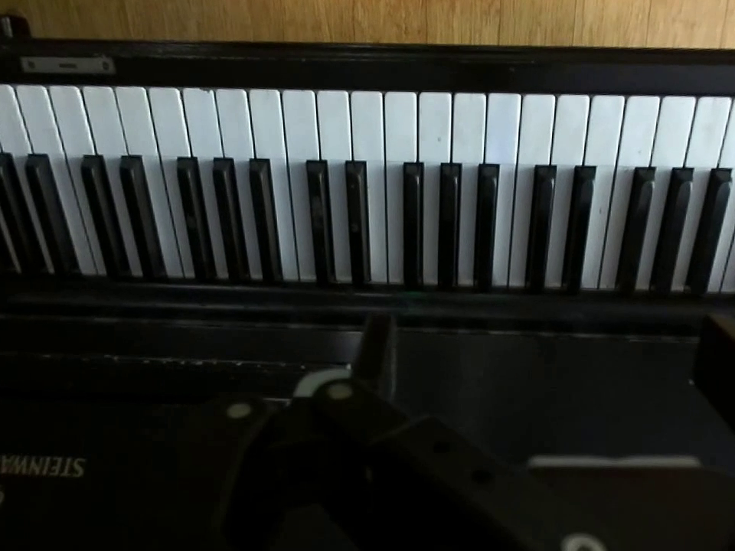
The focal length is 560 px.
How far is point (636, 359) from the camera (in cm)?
38.7
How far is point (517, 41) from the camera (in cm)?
104.5
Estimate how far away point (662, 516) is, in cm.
8.5
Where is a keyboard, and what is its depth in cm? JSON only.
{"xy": [572, 171], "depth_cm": 40.0}
